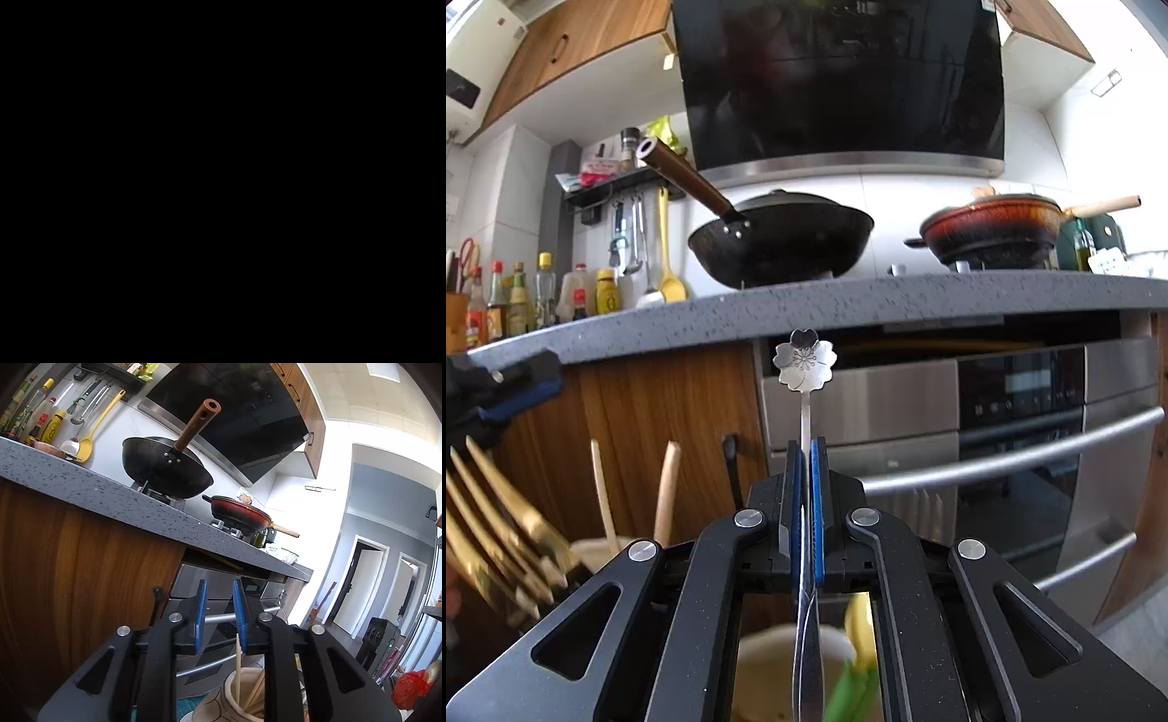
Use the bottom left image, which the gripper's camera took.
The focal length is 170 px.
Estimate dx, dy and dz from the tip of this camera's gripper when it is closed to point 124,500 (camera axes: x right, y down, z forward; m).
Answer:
(-0.116, -0.089, 0.052)

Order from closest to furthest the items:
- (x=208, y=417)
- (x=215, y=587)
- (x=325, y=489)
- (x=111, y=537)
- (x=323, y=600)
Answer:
(x=111, y=537) → (x=208, y=417) → (x=215, y=587) → (x=325, y=489) → (x=323, y=600)

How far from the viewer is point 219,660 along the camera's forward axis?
1.579ft

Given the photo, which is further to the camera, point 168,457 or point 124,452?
point 124,452

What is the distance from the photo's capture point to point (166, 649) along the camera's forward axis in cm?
6.1

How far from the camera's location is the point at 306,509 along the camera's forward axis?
1169 mm

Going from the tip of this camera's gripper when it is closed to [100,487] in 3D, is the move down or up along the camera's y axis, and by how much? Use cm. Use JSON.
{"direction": "up", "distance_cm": 10.1}

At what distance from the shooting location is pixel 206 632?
1.434ft

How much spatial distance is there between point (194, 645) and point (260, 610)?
1.68 inches

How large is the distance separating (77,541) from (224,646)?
609 millimetres

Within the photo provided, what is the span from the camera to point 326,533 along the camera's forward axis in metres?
1.030

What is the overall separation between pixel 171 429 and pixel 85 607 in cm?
85.1

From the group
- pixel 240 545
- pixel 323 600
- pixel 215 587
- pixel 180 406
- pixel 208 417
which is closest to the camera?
pixel 208 417

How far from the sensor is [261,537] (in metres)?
1.096

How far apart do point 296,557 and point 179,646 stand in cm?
114.0

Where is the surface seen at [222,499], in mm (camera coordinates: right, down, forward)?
(19, -200, 742)

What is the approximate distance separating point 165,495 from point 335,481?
1.233m

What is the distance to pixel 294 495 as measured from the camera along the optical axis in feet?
4.130

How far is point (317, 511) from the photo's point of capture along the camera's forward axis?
43.65 inches

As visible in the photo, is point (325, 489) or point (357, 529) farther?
point (357, 529)

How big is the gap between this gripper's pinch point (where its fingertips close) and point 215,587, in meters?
0.278

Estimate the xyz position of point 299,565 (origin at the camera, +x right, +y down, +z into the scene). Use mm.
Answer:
(571, 154, 1100)

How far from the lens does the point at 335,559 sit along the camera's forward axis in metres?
2.989

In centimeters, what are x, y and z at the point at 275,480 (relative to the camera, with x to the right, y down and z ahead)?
(52.2, -58.1, 141.6)

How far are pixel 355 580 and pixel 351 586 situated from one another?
0.161m

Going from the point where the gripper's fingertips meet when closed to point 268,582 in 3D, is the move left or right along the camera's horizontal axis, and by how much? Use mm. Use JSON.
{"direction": "right", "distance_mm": 185}
